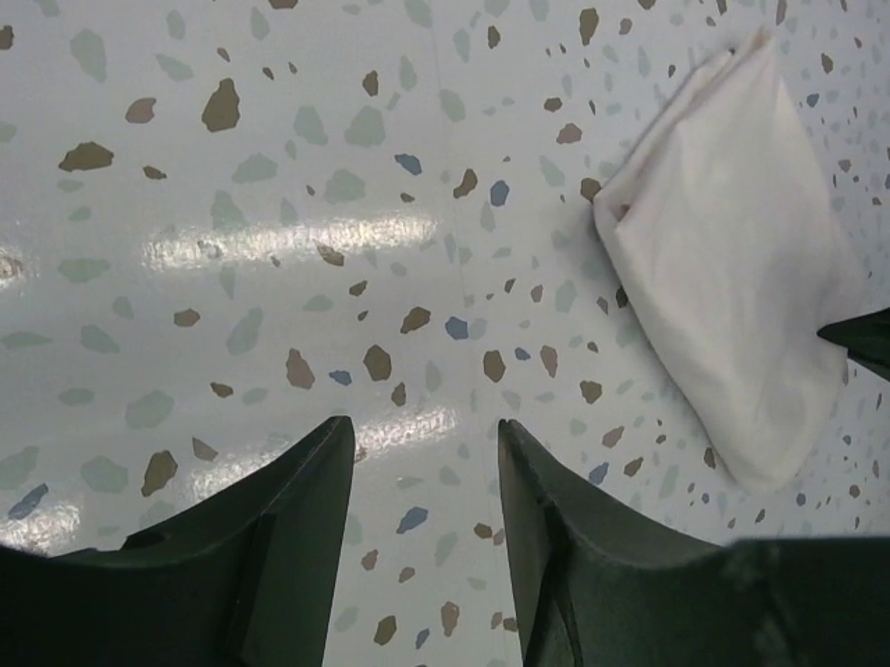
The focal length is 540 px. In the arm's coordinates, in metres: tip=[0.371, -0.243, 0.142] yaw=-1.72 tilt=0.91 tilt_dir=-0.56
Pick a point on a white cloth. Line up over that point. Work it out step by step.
White cloth: pixel (727, 246)
Spot straight below the gripper: (311, 379)
Offset right in the picture ≈ 0.277 m
Offset up in the picture ≈ 0.081 m
Picture right, in the arm's axes = (cos(yaw), sin(yaw)) = (cos(-1.72), sin(-1.72)) = (-0.149, -0.989)
Picture up, in the arm's axes = (-sin(yaw), cos(yaw)) = (0.989, -0.149)
Move = offset right × picture right + offset up × picture up = 0.277 × (-0.149, -0.989) + 0.081 × (0.989, -0.149) = (0.039, -0.286) m
Goal = tip + move = (0.371, -0.243) + (0.039, -0.286) = (0.410, -0.529) m
Distance to move = √(0.039² + (-0.286)²) = 0.289 m
Lined up before moving (within 0.02 m)? 0.289 ≥ 0.02, so no
